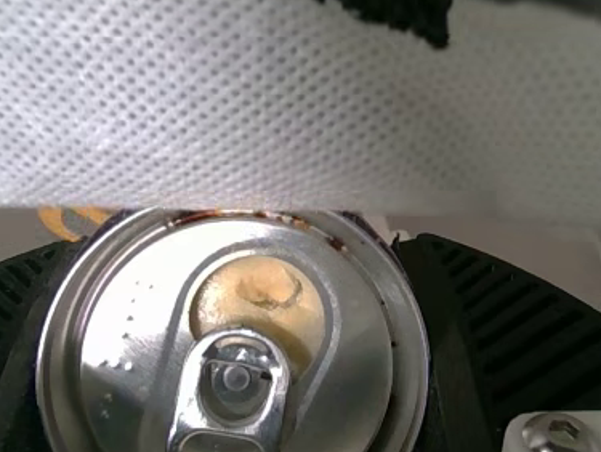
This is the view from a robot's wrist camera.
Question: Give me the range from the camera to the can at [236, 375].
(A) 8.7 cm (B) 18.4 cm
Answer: A

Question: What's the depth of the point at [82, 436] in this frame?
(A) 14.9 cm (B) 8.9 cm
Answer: B

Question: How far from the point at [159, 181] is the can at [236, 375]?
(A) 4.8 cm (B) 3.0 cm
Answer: B

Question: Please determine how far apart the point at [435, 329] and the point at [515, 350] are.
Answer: 1.2 cm

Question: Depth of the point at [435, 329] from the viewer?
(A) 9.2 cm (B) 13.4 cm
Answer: A

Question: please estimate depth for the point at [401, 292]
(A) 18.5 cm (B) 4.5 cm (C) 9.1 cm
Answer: C

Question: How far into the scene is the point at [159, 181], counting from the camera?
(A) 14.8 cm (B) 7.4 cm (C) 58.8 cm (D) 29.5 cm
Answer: B

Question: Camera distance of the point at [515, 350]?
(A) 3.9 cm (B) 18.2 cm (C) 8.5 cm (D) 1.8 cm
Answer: C

